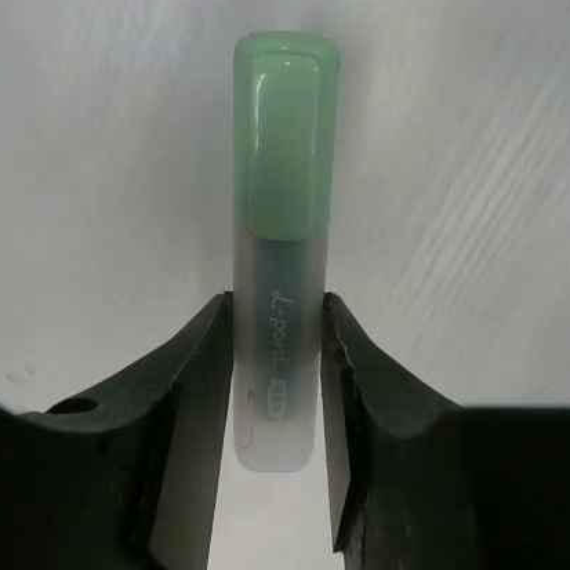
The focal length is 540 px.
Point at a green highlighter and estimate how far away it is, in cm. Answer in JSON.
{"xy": [283, 69], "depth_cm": 11.6}
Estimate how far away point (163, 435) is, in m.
0.074
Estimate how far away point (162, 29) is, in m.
0.153
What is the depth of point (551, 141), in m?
0.165
